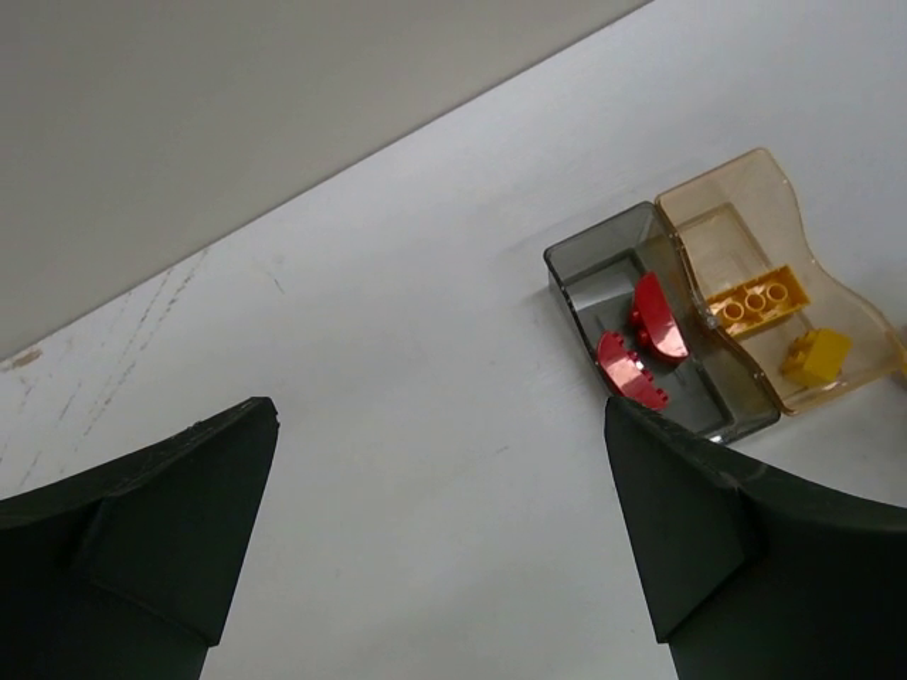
With col = int(2 * x / width), which index would the yellow studded brick @ column 758, row 301 get, column 0 or column 1?

column 1

With the gripper at the image centre, which of its sides is less likely to bump the dark grey bin @ column 603, row 271, left or right?

left

